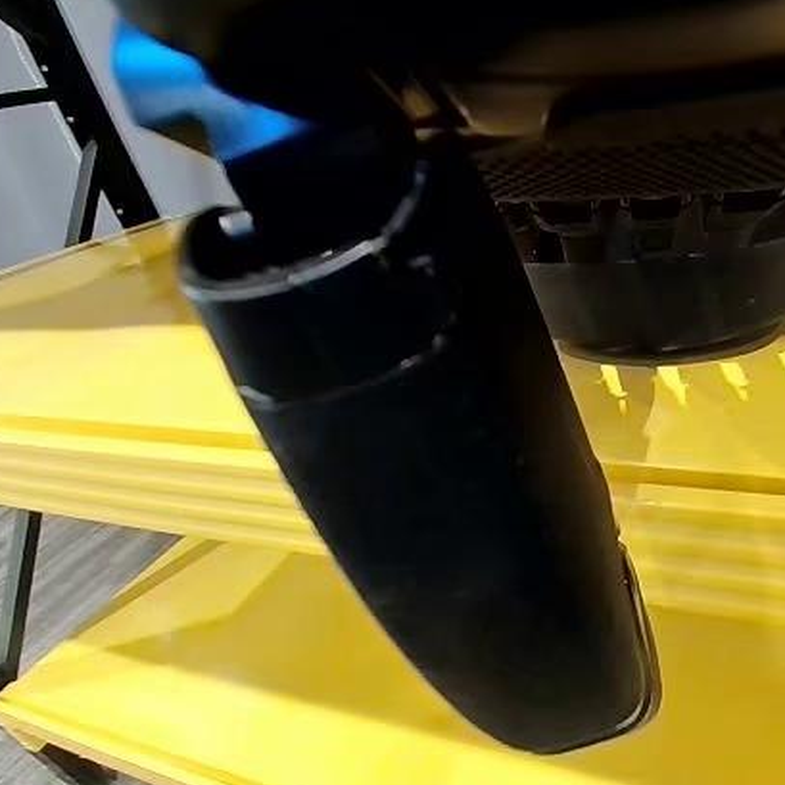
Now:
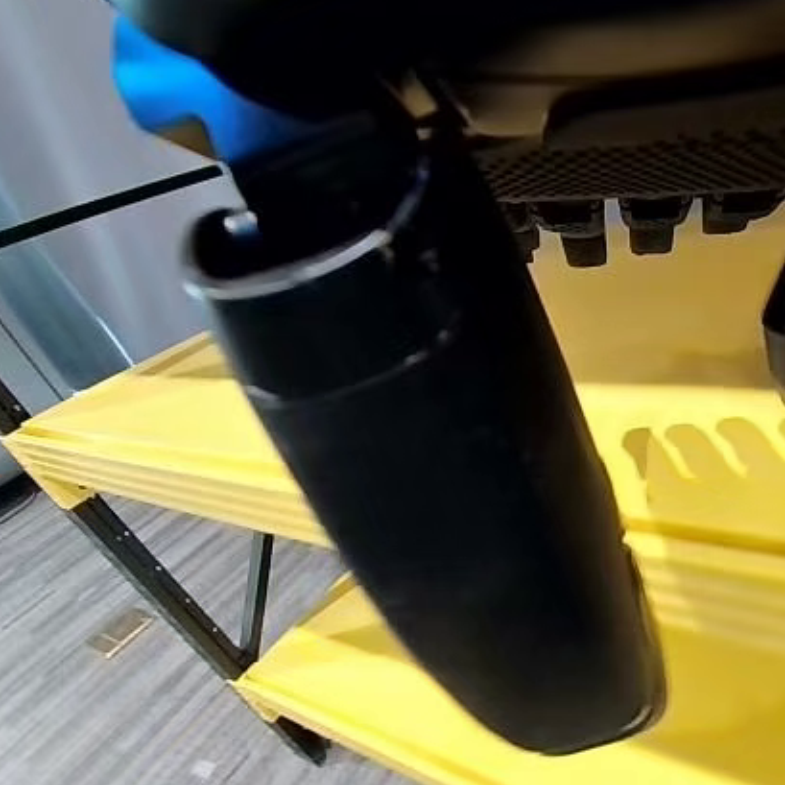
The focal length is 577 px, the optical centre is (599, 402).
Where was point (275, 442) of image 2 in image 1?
on the gripper
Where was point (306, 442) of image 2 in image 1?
on the gripper
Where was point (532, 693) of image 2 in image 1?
on the gripper
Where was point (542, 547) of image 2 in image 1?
on the gripper
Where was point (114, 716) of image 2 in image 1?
out of view
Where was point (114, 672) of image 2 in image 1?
out of view
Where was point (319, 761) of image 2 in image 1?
out of view
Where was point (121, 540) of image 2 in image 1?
out of view
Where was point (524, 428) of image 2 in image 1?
on the gripper
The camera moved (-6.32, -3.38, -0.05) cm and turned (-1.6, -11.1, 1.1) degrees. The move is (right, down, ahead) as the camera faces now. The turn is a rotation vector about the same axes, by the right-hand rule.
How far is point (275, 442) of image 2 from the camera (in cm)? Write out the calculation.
Match in image 1: it moves with the camera, so can't triangulate
Estimated depth ≈ 6.3 cm
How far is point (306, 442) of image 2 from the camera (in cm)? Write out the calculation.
Match in image 1: it moves with the camera, so can't triangulate
Estimated depth ≈ 6.2 cm
